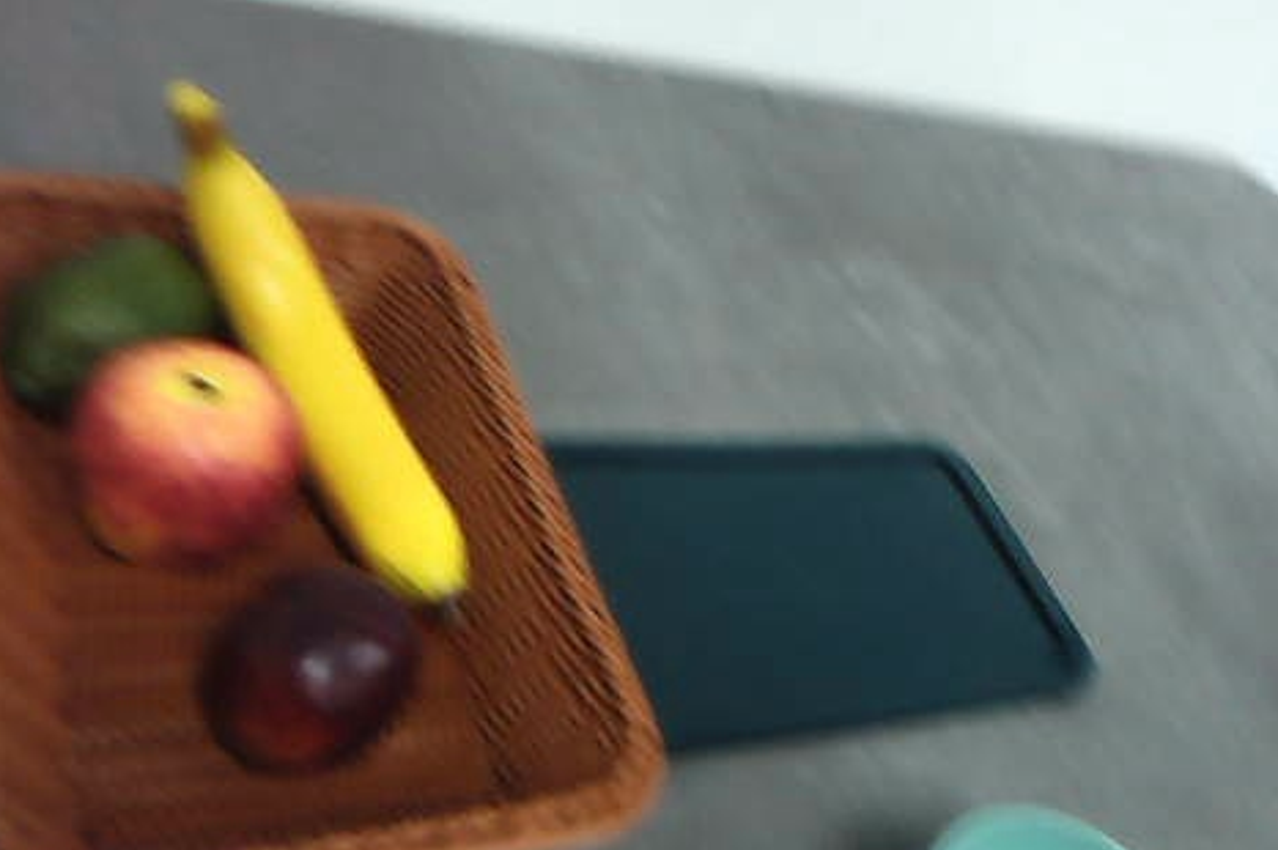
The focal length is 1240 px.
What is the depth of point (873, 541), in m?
0.60
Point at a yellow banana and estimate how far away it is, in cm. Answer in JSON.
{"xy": [382, 494], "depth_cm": 43.1}
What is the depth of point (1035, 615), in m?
0.61
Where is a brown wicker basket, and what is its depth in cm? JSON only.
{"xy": [89, 804], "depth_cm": 36.7}
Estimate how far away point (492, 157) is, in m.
0.68
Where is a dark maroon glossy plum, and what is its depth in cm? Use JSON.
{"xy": [308, 667], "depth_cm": 35.8}
